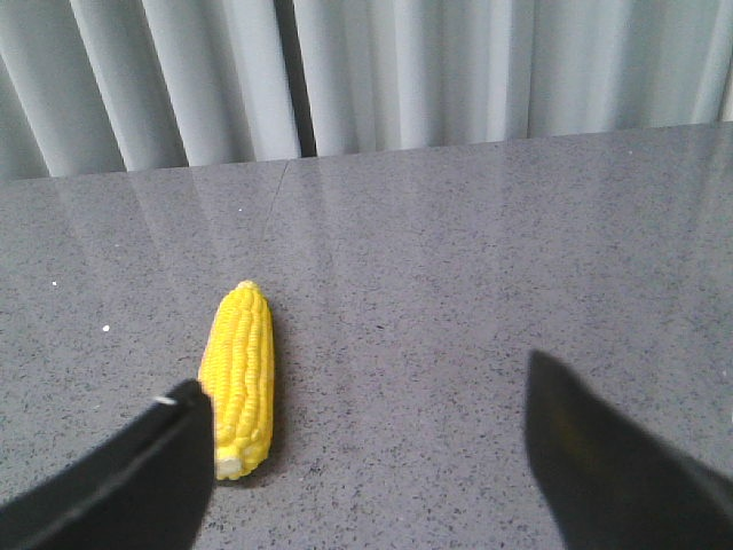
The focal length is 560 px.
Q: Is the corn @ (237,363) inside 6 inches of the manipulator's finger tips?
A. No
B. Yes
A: A
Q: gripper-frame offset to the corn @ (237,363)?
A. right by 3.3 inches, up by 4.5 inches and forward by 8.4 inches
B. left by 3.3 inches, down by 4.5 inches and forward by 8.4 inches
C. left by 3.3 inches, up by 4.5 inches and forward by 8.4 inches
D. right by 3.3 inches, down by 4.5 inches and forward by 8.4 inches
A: B
